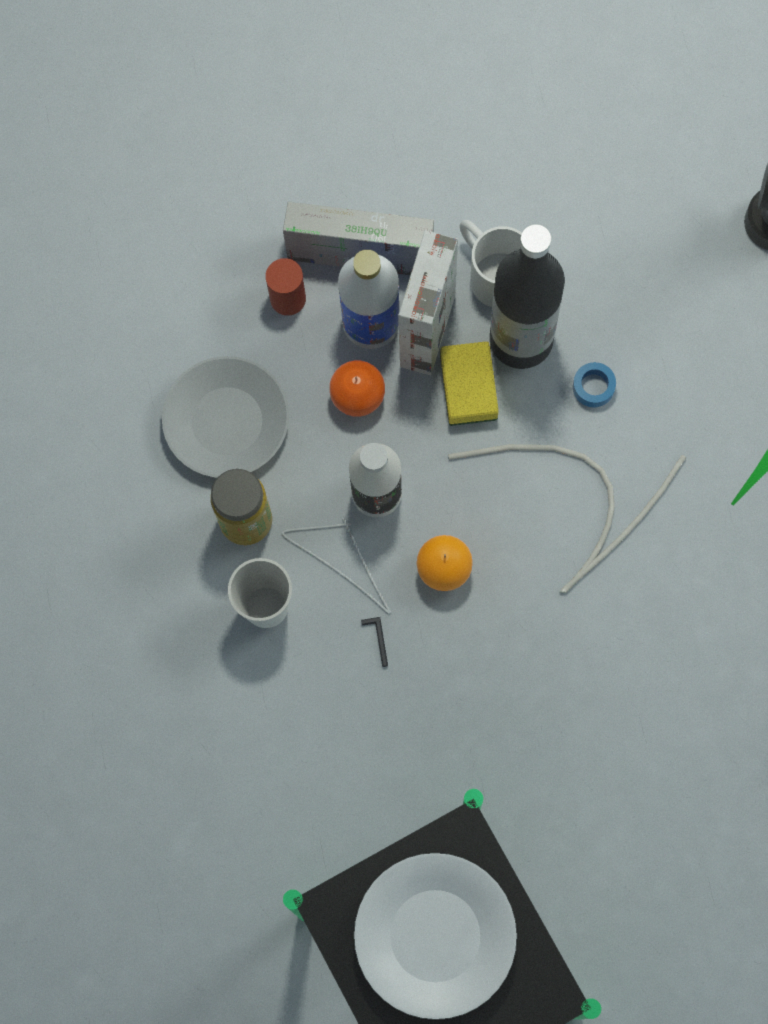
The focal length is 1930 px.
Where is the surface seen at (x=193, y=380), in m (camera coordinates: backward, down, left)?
(-2.261, -0.154, 0.223)

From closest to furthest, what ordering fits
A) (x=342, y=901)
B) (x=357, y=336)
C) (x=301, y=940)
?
(x=342, y=901) → (x=301, y=940) → (x=357, y=336)

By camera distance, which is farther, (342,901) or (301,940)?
(301,940)

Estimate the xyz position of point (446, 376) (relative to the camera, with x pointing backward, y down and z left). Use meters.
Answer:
(-2.239, -0.157, -0.073)

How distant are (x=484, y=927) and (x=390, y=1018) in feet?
0.409

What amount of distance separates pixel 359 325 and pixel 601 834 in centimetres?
63.6

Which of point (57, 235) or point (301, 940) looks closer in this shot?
point (301, 940)

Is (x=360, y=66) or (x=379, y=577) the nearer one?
(x=379, y=577)

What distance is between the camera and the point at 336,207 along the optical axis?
223.3 cm

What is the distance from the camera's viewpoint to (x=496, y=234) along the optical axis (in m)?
2.250

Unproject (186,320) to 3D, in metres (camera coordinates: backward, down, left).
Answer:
(-2.296, -0.228, 0.235)

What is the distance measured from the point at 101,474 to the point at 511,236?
553 mm

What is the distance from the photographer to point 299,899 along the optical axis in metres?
1.878

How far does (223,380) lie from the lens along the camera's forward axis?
2.268 m

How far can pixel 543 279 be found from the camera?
2058mm

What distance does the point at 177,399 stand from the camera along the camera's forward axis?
2.254 metres

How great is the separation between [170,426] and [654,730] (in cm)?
65.5

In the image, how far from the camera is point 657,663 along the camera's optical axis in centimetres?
218.0

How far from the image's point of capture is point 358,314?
217.8 centimetres

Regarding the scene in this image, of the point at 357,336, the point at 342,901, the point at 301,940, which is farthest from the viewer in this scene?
the point at 357,336

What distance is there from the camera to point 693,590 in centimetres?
220.1

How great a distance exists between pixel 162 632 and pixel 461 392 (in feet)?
1.447

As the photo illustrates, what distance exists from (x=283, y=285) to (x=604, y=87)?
0.485m
